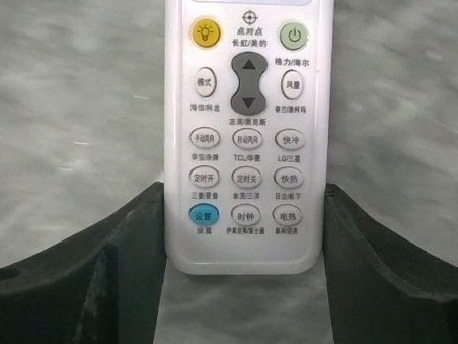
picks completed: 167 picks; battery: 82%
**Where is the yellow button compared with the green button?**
To the left of it

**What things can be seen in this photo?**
A white remote control, two dark gripper fingers and a grey mottled surface.

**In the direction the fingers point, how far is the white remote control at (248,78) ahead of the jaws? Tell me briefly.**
Approx. 15 millimeters.

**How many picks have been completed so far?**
167 picks

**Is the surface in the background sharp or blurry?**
Somewhat blurry

